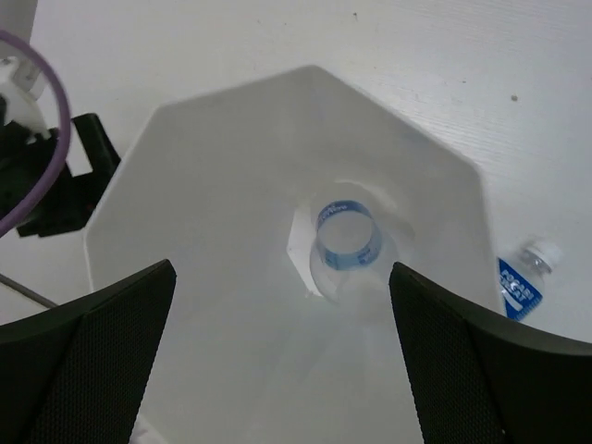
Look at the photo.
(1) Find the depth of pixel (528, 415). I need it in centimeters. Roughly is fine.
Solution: Looks like 6 centimeters.
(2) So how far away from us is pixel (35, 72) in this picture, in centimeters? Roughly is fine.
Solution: 31 centimeters or so.
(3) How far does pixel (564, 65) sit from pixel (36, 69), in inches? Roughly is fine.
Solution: Somewhere around 20 inches.
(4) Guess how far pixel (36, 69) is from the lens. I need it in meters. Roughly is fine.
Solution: The camera is 0.31 meters from pixel (36, 69).
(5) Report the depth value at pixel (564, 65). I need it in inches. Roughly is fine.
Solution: Around 15 inches.
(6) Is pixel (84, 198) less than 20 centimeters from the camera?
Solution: No.
